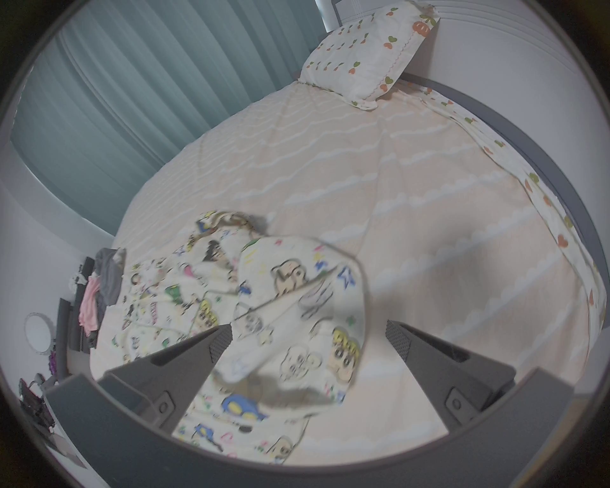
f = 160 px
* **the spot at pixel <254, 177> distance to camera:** 31.5 centimetres
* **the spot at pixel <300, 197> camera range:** 23.7 centimetres
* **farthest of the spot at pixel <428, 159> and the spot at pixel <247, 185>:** the spot at pixel <247, 185>
